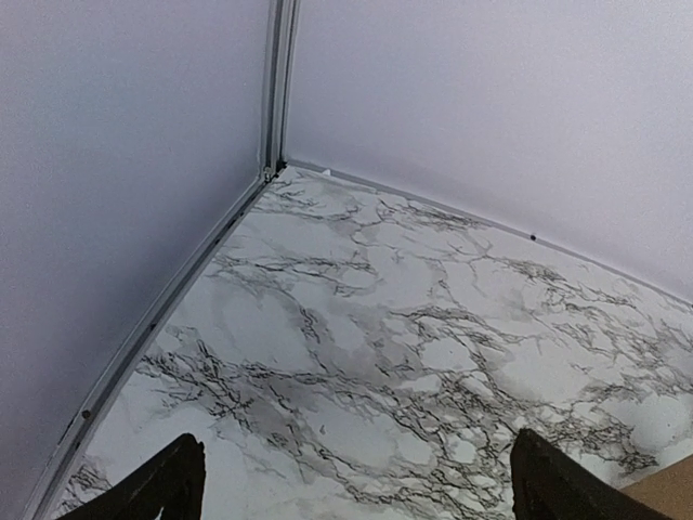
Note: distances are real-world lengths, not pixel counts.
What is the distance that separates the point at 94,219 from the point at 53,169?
0.216 feet

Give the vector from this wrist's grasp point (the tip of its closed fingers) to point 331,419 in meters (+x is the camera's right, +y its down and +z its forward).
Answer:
(-0.018, 0.071, 0.189)

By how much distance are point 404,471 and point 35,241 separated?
329 millimetres

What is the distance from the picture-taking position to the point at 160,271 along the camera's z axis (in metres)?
0.38

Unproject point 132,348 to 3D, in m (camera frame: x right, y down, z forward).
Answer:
(-0.234, 0.086, 0.334)

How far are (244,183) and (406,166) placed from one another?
9.66 inches

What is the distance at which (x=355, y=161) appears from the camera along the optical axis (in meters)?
0.55

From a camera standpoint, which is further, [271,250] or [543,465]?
[271,250]

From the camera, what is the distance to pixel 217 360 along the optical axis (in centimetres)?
30.0

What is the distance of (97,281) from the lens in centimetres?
27.4

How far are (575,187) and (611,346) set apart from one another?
0.23 metres

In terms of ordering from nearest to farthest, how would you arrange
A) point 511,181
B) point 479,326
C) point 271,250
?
point 479,326 < point 271,250 < point 511,181

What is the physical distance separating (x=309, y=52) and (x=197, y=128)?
20.4 centimetres

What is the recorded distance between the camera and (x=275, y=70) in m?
0.46

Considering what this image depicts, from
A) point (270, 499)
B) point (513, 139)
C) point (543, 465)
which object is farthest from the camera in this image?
point (513, 139)

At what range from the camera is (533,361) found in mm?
352

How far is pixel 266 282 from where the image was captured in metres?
0.37

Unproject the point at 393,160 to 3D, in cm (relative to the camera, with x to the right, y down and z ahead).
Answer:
(6.1, -16.0, 53.3)

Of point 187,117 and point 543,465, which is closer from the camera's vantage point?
point 543,465

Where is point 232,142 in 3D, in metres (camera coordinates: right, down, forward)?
(-0.160, -0.166, 0.450)

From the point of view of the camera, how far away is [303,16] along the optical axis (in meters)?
0.42

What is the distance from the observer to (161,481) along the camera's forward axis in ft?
0.23

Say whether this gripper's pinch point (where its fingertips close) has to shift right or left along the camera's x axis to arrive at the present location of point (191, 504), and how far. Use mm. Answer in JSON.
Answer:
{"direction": "left", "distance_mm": 46}

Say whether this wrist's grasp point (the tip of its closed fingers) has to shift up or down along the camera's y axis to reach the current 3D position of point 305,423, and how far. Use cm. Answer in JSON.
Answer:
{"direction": "down", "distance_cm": 7.3}

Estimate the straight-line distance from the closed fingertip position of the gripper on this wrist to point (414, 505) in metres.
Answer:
0.20

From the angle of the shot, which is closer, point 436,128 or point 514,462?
point 514,462

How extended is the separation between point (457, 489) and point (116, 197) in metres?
0.38
